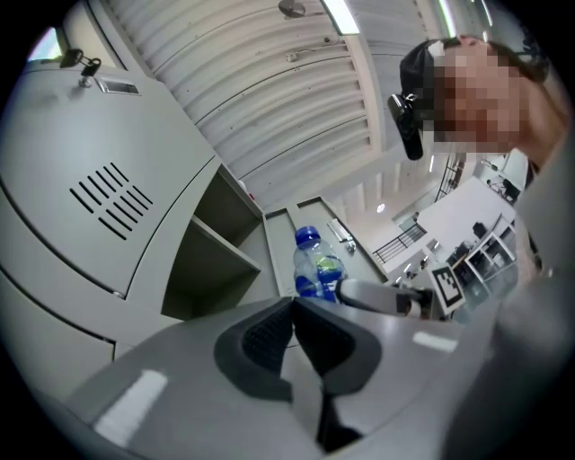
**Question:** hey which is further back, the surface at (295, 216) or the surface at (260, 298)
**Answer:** surface at (295, 216)

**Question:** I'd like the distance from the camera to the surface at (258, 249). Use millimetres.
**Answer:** 435

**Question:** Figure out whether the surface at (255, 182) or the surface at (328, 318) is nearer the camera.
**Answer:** surface at (328, 318)

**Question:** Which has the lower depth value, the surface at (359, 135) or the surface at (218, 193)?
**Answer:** surface at (218, 193)

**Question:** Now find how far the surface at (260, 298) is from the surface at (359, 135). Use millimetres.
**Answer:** 1788

